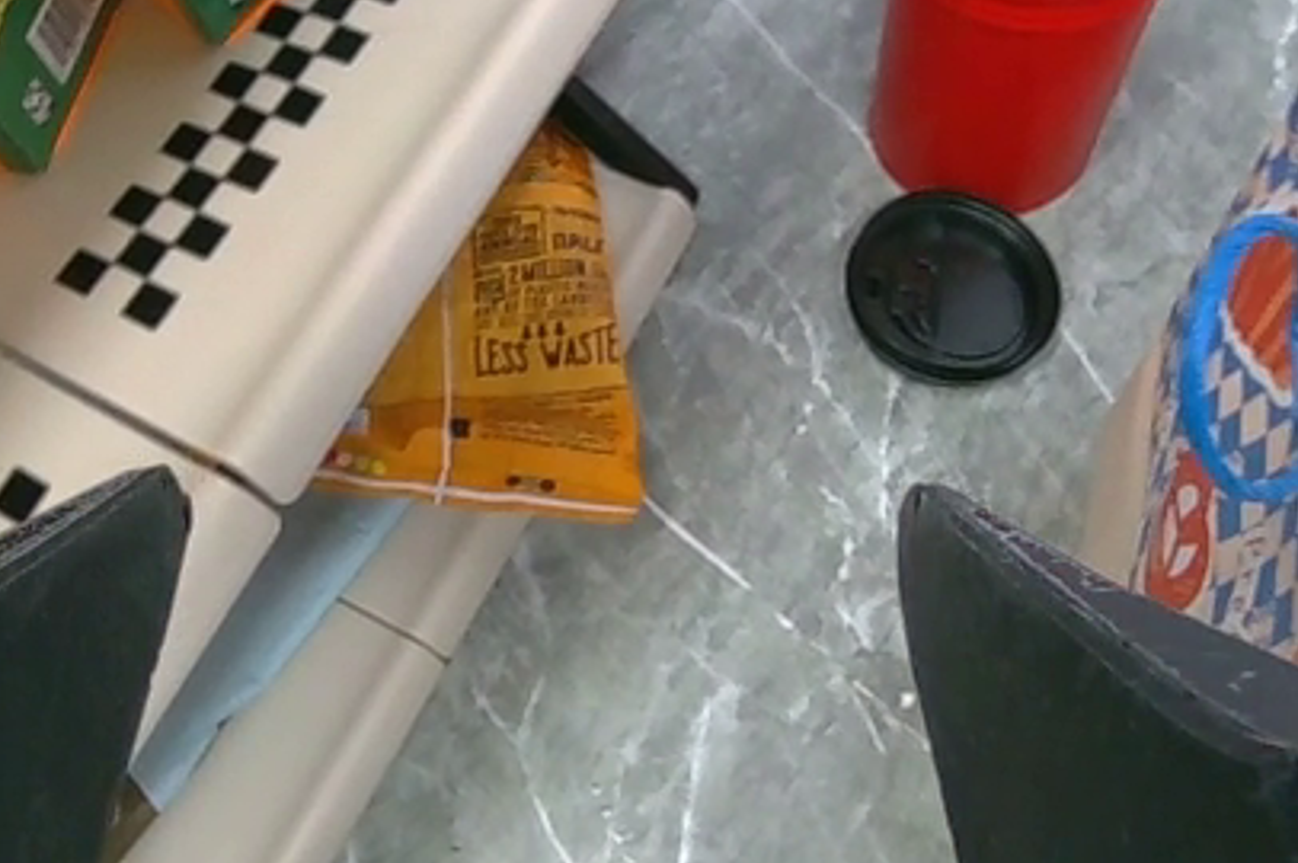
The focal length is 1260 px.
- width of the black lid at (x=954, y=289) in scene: 0.091 meters
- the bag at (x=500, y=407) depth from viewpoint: 0.505 meters
